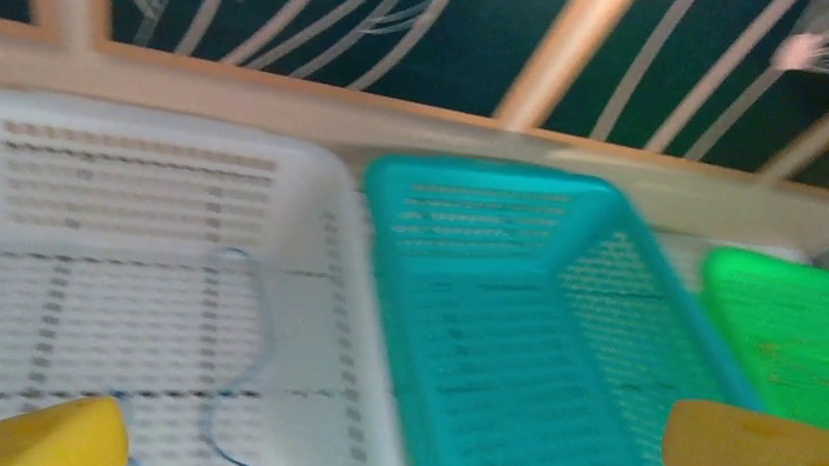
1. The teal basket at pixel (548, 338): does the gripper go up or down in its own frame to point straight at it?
Move down.
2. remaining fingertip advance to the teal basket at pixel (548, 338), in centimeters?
32.7 centimeters.
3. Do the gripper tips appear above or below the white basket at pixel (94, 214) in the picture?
The gripper tips appear below the white basket at pixel (94, 214) in the picture.
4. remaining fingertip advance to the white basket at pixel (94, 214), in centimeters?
26.9 centimeters.
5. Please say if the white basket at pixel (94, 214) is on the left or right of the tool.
Easy: left.
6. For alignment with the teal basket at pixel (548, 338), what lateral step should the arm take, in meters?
Approximately 0.144 meters to the right.
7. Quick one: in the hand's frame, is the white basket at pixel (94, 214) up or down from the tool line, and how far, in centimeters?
Move the gripper 8.6 centimeters down.
